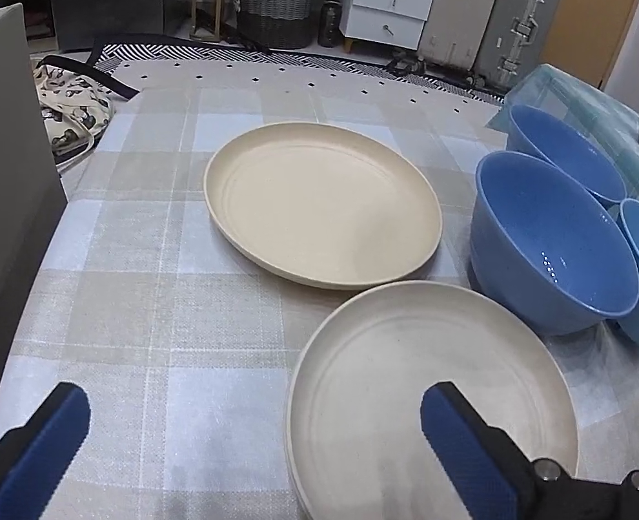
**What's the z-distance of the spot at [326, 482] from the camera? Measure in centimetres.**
Approx. 18.6 cm

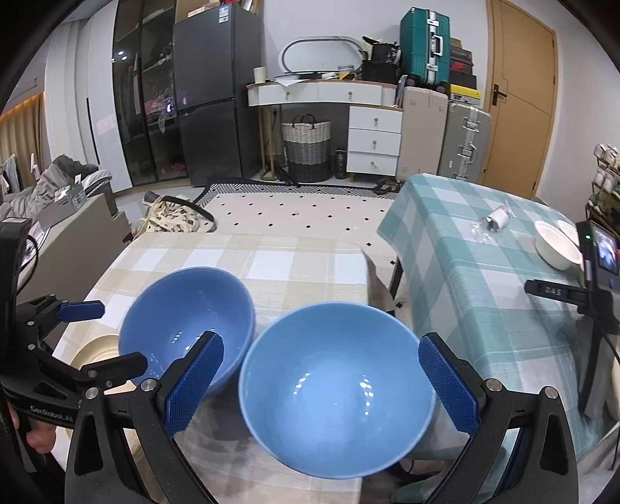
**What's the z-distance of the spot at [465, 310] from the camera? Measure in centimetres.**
Approx. 24.5 cm

